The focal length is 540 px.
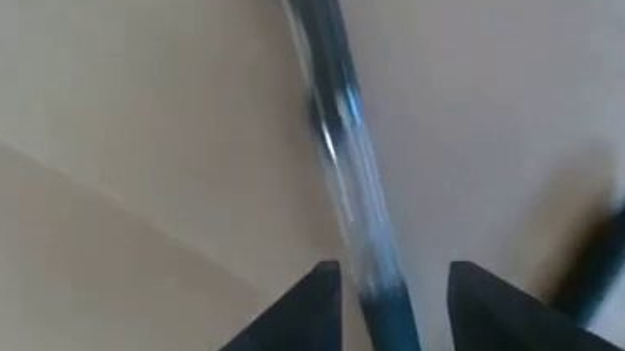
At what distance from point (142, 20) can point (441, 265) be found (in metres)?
0.082

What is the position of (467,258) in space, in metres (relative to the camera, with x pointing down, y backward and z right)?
(0.019, -0.124, 0.036)

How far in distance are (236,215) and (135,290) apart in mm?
28

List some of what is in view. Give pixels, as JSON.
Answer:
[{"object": "clear-barrelled pen", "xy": [346, 167]}]

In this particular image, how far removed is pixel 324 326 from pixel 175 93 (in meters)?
0.056

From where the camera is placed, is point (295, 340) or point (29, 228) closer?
point (295, 340)

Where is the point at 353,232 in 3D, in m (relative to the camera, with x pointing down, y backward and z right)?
(0.012, -0.117, 0.009)

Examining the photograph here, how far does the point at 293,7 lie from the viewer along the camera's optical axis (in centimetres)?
10.8

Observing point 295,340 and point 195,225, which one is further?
point 195,225

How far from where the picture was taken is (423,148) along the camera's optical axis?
0.118 m

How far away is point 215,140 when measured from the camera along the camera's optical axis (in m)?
0.114

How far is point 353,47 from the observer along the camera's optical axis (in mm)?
112

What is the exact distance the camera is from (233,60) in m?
0.111

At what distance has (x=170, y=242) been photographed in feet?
0.388

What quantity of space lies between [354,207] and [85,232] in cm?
5.7

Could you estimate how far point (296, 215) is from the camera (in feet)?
0.390

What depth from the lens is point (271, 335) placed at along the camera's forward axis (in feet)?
0.239
